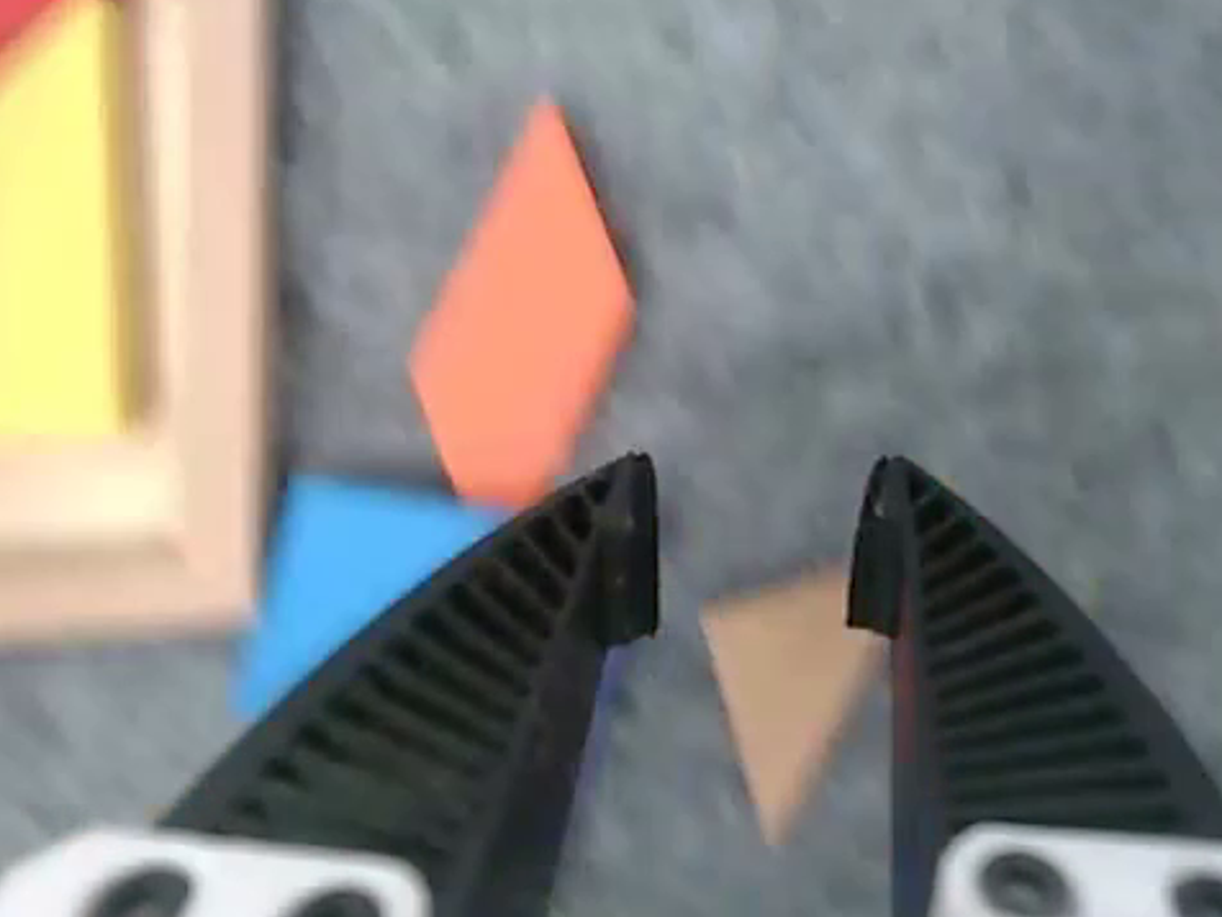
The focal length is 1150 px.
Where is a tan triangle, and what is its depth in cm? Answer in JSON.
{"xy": [781, 692], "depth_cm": 17.0}
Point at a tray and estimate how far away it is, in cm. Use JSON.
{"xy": [216, 209], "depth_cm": 17.3}
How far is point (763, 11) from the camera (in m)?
0.19
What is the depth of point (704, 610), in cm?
17.8
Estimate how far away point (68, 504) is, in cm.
17.1
